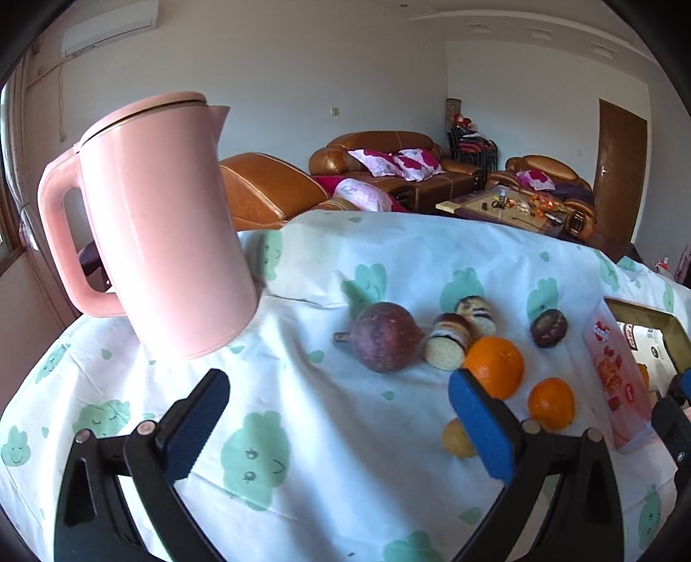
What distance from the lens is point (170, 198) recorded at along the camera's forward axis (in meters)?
0.154

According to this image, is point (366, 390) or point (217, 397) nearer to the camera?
point (217, 397)

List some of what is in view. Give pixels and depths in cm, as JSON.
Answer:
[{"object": "tablecloth", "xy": [302, 432], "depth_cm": 14.9}]

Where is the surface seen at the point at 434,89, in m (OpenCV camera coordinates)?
(1.514, -3.230, 2.999)

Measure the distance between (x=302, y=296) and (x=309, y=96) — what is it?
8.611 ft

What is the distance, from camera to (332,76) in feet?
6.694

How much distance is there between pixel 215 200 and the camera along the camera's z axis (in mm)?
193

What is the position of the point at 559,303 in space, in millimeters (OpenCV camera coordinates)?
(232, 8, 203)

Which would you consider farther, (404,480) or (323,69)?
(323,69)

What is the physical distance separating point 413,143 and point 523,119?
205.4 cm

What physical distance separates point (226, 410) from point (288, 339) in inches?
3.05

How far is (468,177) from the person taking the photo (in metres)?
2.655

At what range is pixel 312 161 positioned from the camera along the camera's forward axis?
2.337 meters

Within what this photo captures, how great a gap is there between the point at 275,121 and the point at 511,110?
3559 millimetres

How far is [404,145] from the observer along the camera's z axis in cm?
268.9

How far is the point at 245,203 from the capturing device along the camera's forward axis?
1052mm

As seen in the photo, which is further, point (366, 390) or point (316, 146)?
point (316, 146)

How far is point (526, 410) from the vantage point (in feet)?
0.473
